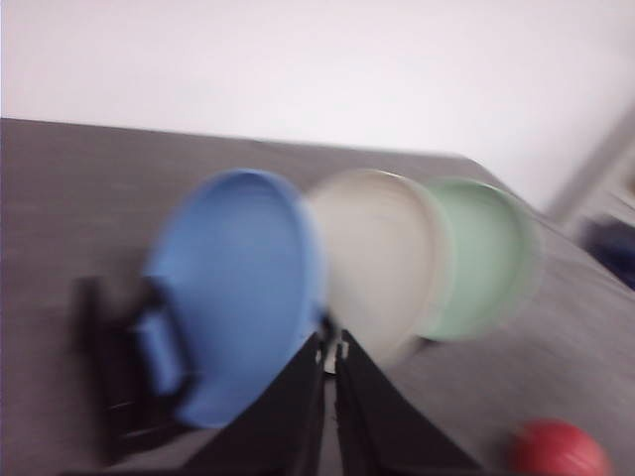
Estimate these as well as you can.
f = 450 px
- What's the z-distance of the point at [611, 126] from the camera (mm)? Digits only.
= 1365
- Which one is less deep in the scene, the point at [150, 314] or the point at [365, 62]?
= point at [150, 314]
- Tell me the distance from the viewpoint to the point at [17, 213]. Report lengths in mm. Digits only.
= 486
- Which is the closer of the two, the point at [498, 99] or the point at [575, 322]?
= point at [575, 322]
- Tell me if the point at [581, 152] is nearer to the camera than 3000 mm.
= Yes.
